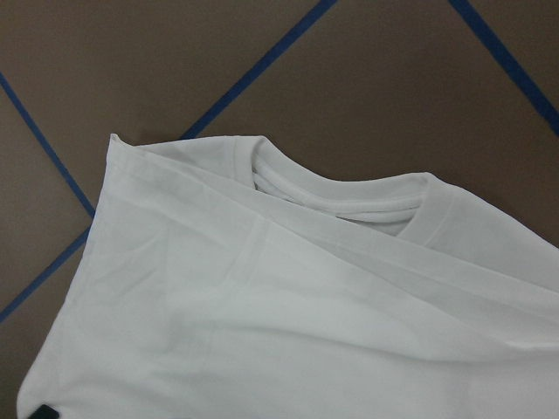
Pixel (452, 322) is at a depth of 12.3 inches.
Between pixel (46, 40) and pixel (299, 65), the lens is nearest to pixel (299, 65).
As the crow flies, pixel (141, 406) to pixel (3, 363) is 9.3 inches.
